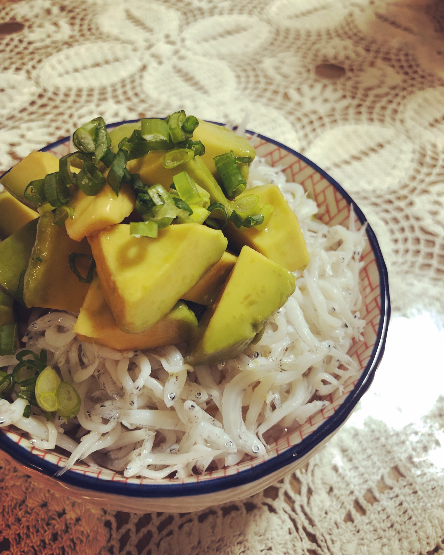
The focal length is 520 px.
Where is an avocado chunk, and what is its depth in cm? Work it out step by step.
Position in the image: (151, 269)
Edge pixels: (103, 292), (222, 236)
Span in pixels = √((222 - 103)² + (292 - 236)²) = 132 px
Real span ≈ 3.2 cm
Depth = focal length × real span / span in pixels = 520 × 3.2 / 132 = 12.6 cm
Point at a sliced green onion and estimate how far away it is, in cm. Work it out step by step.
Position in the image: (47, 389)
Edge pixels: (46, 411), (48, 366)
Span in pixels = √((48 - 46)² + (411 - 366)²) = 45 px
Real span ≈ 1.2 cm
Depth = focal length × real span / span in pixels = 520 × 1.2 / 45 = 13.9 cm
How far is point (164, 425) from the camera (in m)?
0.15
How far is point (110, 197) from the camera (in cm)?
13.1
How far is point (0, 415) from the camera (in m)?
0.14
